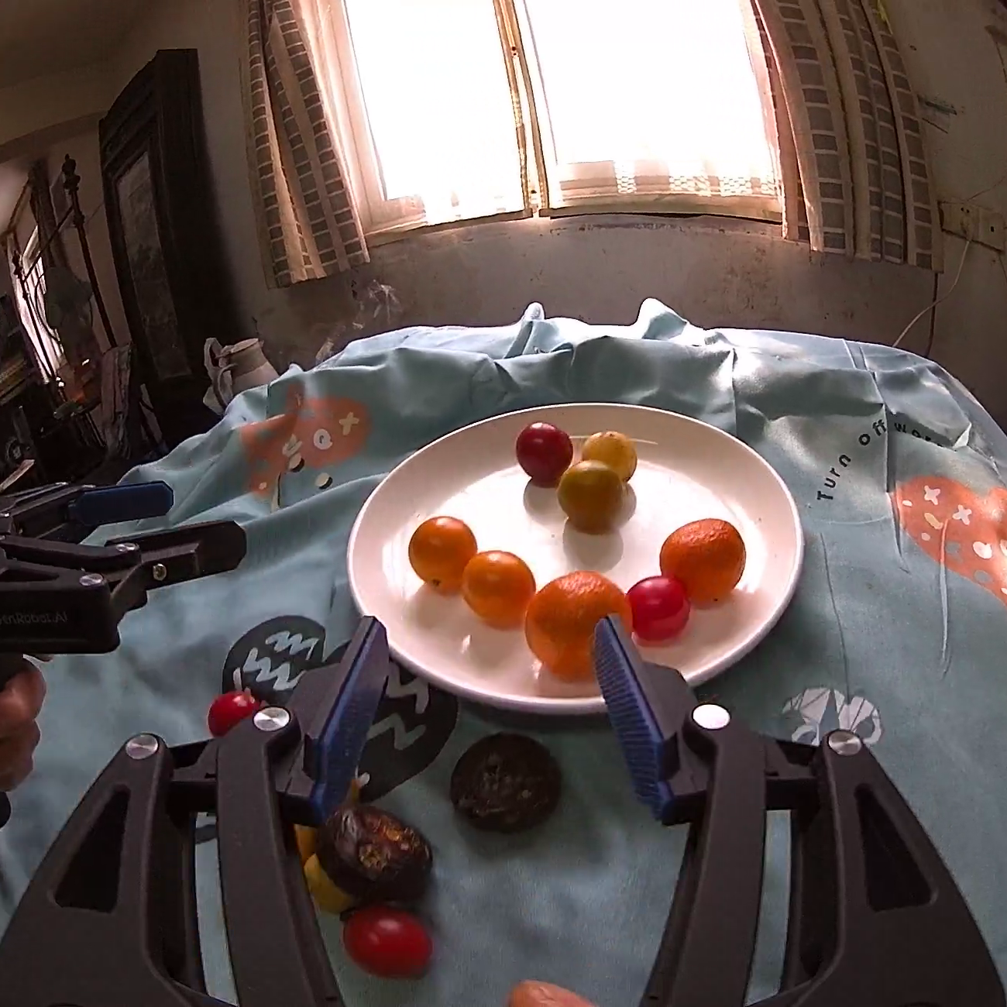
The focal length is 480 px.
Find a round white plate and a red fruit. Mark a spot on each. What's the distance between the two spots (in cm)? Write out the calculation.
Round white plate: pixel (695, 470), depth ~ 30.1 cm
Red fruit: pixel (545, 449), depth ~ 31.4 cm
Offset across the image ~ 10.3 cm
Depth offset = 31.4 - 30.1 = 1.3 cm
Distance = sqrt(offset across the image**2 + depth offset**2) = sqrt(10.3**2 + 1.3**2) = 10.4 cm
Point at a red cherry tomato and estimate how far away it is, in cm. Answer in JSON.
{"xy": [657, 599], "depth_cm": 19.8}
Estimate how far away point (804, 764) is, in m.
0.065
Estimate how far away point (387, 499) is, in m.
0.302
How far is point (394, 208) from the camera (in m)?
1.048
